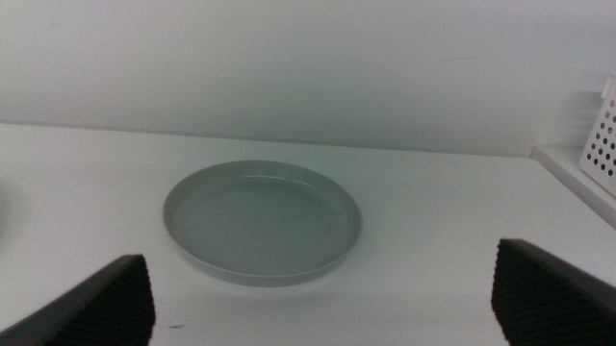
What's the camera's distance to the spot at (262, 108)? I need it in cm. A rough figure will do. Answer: 62 cm from the camera.
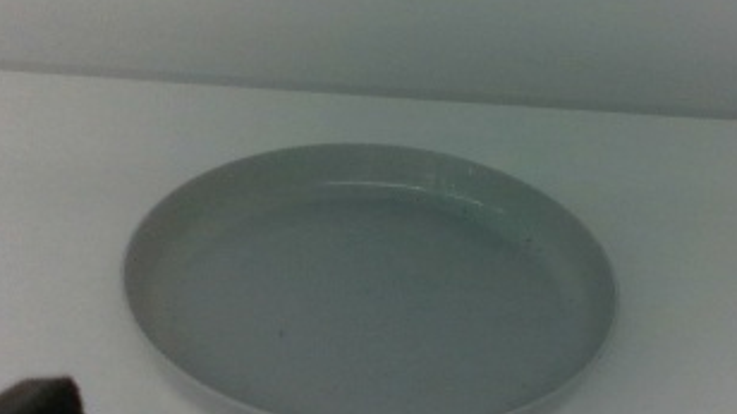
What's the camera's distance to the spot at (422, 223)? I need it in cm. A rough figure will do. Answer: 48 cm from the camera.
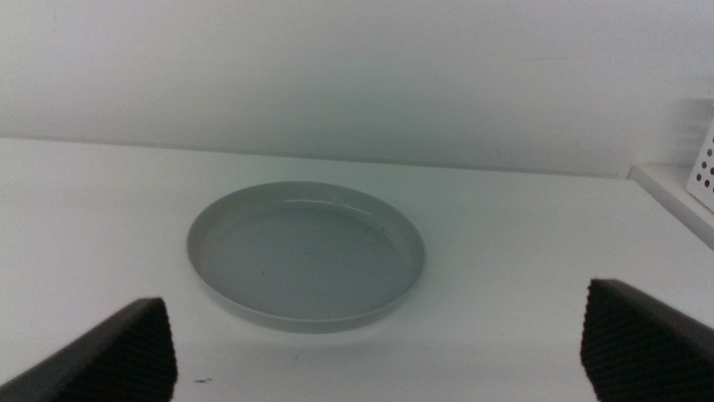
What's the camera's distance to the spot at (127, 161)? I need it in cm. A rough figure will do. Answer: 52 cm from the camera.
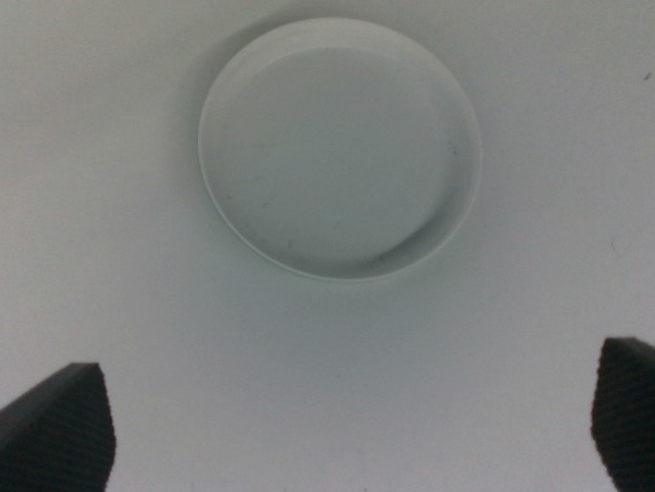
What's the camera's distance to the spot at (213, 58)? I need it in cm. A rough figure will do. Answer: 43 cm from the camera.
